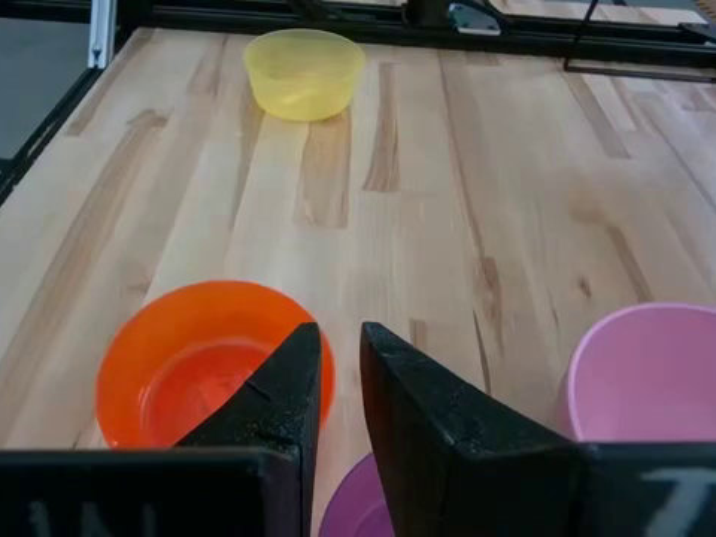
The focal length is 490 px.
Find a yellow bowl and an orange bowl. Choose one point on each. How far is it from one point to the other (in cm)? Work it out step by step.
Yellow bowl: pixel (303, 61), depth ≈ 51.0 cm
Orange bowl: pixel (197, 340), depth ≈ 29.6 cm
Offset across the image ≈ 26.8 cm
Depth offset = 51.0 - 29.6 = 21.4 cm
Straight-line distance = sqrt(offset across the image^2 + depth offset^2) = sqrt(26.8^2 + 21.4^2) = 34.3 cm
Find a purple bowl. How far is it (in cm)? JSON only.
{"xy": [357, 512], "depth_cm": 23.2}
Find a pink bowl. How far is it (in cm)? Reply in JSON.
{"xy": [674, 372], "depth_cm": 25.7}
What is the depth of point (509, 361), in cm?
30.3
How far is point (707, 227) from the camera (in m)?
0.391
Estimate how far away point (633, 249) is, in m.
0.372
